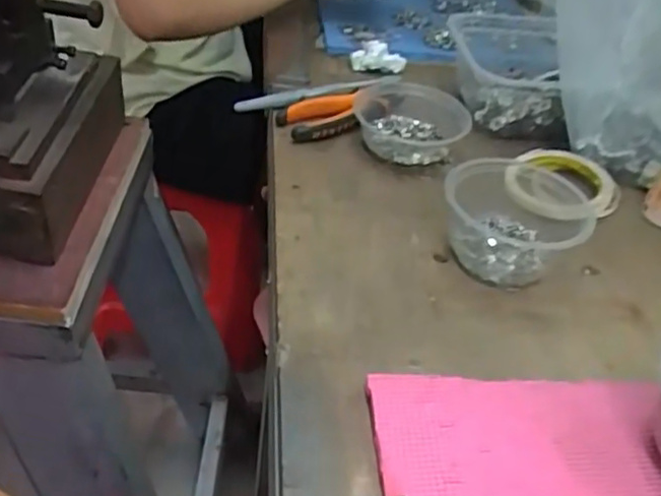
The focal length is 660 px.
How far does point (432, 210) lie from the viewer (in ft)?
1.973

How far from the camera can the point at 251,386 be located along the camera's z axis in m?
1.265

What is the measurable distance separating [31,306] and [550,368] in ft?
1.295

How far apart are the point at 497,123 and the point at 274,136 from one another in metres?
0.234

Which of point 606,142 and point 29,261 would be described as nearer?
point 29,261

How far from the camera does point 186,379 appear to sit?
1.023 meters

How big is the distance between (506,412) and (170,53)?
0.668 m

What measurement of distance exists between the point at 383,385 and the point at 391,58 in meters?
0.471

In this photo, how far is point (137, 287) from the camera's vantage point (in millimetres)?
880

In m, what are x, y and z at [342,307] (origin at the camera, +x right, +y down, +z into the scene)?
(0.009, 0.044, 0.495)

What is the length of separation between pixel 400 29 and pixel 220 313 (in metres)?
0.742

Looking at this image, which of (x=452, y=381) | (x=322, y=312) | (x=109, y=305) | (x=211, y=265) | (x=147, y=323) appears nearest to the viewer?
(x=452, y=381)

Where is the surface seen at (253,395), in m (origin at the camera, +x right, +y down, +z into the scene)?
(-0.149, 0.284, 1.266)

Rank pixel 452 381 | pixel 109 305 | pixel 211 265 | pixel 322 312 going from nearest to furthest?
1. pixel 452 381
2. pixel 322 312
3. pixel 109 305
4. pixel 211 265

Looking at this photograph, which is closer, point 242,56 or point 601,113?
point 601,113

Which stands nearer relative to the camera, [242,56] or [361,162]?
[361,162]

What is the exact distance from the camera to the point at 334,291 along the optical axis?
505 millimetres

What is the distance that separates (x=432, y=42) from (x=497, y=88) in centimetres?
18.2

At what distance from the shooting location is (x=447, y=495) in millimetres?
382

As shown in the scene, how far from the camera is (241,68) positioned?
1049mm

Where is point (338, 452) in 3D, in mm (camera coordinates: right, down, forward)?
(5, 126, 407)

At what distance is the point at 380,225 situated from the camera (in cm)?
57.4

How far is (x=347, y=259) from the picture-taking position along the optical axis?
1.736 ft
